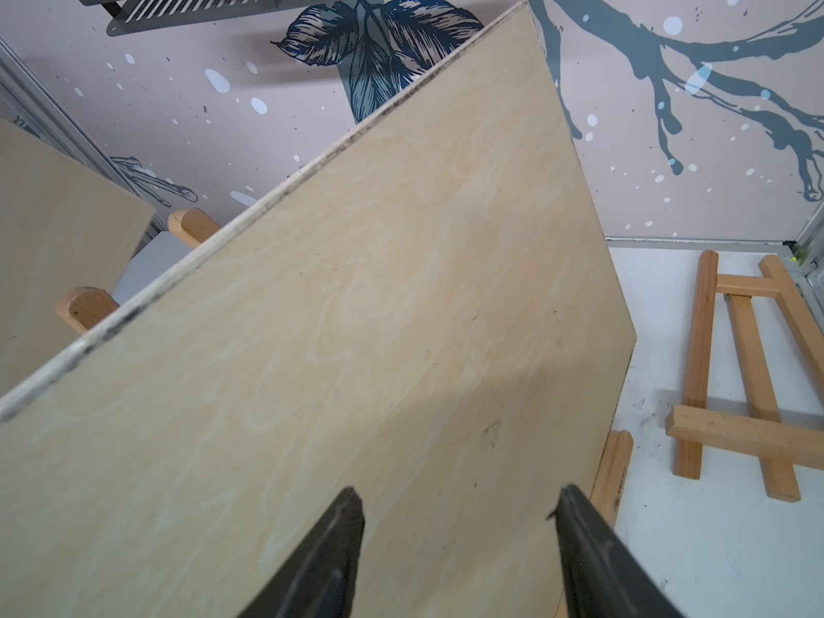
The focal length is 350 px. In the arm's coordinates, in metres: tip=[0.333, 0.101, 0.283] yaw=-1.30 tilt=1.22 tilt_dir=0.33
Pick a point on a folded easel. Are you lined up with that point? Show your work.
Folded easel: pixel (803, 450)
Spot straight below the gripper: (494, 576)
Gap right in the picture ≈ 0.257 m
Gap up in the picture ≈ 0.089 m
Picture right, in the arm's axes = (cos(yaw), sin(yaw)) = (cos(-1.30), sin(-1.30)) = (0.267, -0.964)
Picture up, in the arm's axes = (-sin(yaw), cos(yaw)) = (0.964, 0.267)
Move = gap right × picture right + gap up × picture up = 0.257 × (0.267, -0.964) + 0.089 × (0.964, 0.267) = (0.154, -0.224) m
New position = tip + move = (0.333, 0.101) + (0.154, -0.224) = (0.487, -0.123) m
Distance to move = √(0.154² + (-0.224)²) = 0.272 m
Lined up (within 0.02 m)? 0.272 ≥ 0.02, so no
